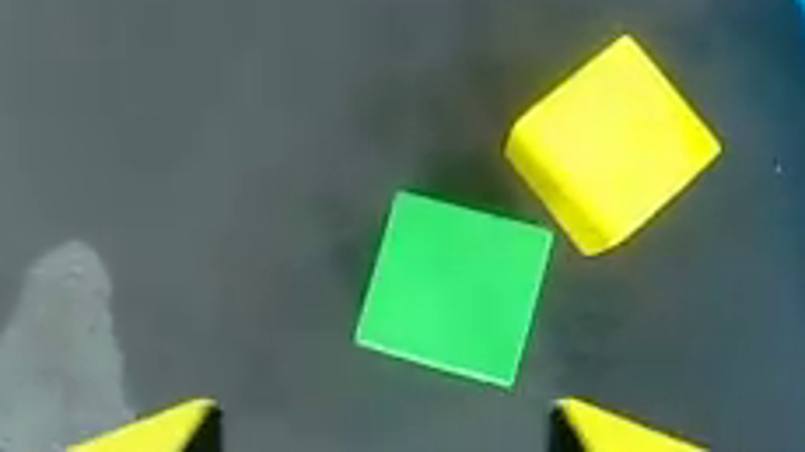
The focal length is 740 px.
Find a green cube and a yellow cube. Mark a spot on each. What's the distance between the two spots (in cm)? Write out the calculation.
Green cube: at (460, 289), depth: about 12.7 cm
Yellow cube: at (607, 138), depth: about 13.2 cm
Difference in the image plane: about 3.8 cm
Depth difference = 13.2 - 12.7 = 0.5 cm
Straight-line distance = sqrt(difference in the image plane^2 + depth difference^2) = sqrt(3.8^2 + 0.5^2) = 3.8 cm
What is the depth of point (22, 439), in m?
0.15
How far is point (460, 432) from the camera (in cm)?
15.0
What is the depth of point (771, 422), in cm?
14.6
